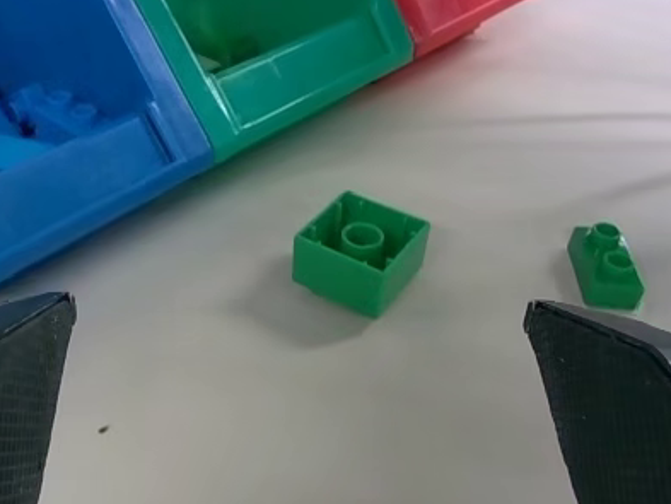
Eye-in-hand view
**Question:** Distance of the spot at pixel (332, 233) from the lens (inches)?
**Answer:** Estimated at 8.8 inches.

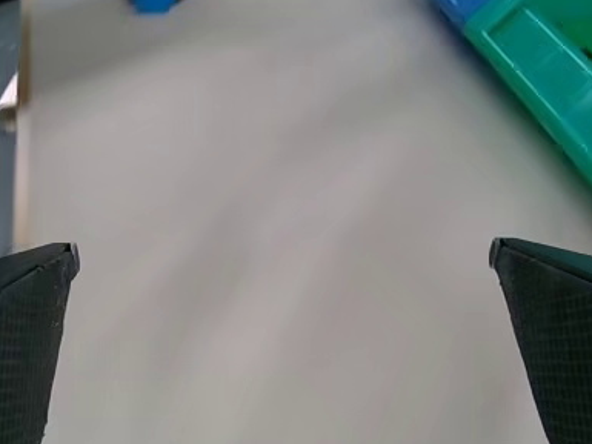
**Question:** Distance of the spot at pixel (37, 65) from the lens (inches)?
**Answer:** Estimated at 11.7 inches.

